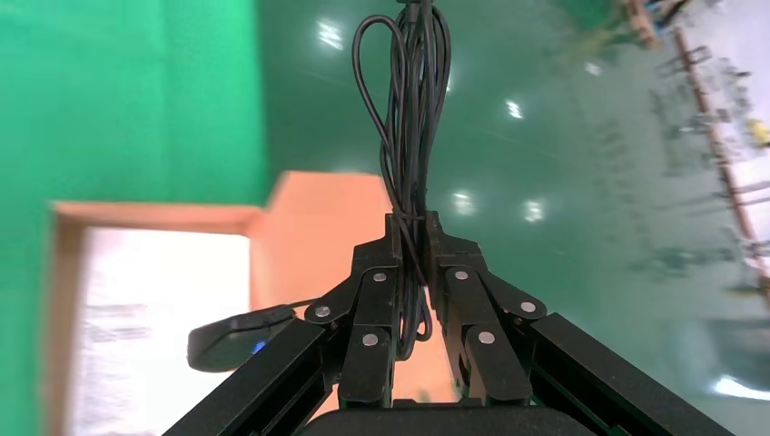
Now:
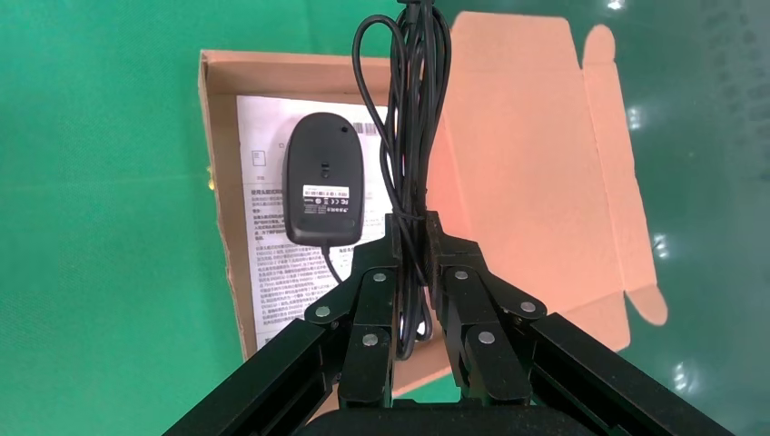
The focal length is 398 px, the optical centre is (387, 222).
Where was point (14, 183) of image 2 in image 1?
out of view
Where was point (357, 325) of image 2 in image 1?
on the gripper
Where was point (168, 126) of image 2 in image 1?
[15, 257]
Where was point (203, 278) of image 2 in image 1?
[23, 390]
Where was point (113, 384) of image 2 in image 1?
out of view
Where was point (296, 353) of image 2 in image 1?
on the gripper
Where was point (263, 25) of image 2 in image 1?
[124, 174]
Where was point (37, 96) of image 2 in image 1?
out of view
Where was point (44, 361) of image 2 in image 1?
out of view
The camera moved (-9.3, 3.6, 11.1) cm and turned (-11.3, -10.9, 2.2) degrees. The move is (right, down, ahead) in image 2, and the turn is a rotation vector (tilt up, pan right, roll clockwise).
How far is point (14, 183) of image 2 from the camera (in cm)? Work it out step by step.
In image 1: out of view, so can't triangulate
Estimated depth ≈ 22.7 cm
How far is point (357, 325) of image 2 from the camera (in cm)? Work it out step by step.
In image 1: it moves with the camera, so can't triangulate
Estimated depth ≈ 9.4 cm
